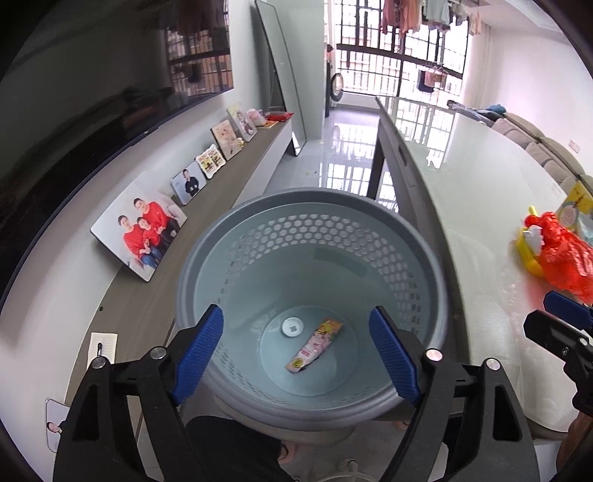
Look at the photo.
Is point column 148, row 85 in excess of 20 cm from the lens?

yep

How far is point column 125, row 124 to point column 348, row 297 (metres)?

0.737

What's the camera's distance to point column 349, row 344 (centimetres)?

38.3

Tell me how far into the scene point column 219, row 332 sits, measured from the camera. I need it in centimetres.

10.6

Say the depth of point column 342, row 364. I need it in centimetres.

36.0

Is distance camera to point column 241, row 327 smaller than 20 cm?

nope

